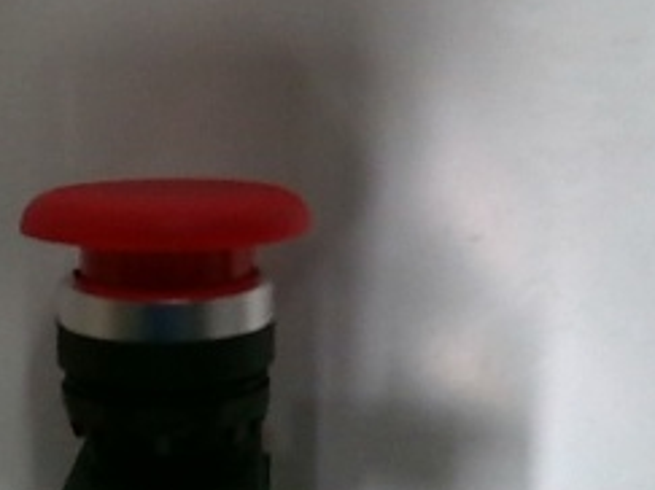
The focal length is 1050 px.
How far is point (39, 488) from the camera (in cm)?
16.8
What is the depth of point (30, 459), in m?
0.17
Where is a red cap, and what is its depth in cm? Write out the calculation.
Location: (163, 238)
Opposite edges: (36, 238), (289, 238)
Apparent size = 289 - 36 = 253 px
Real size ≈ 3.3 cm
Depth = focal length × real size / apparent size = 1050 × 3.3 / 253 = 13.7 cm
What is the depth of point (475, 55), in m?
0.16
